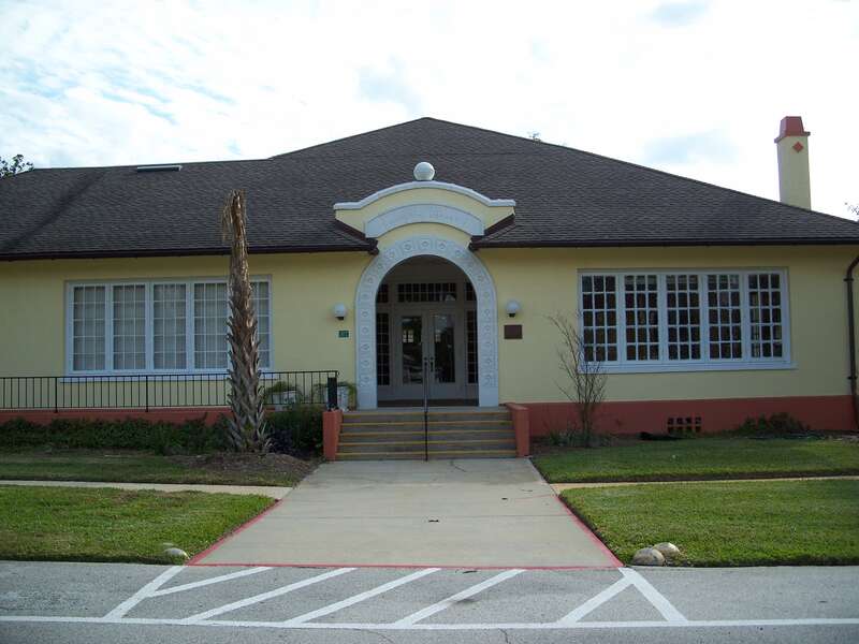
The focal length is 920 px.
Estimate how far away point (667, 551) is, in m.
7.86
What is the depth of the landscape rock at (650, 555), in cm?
764.7
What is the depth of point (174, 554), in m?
8.10
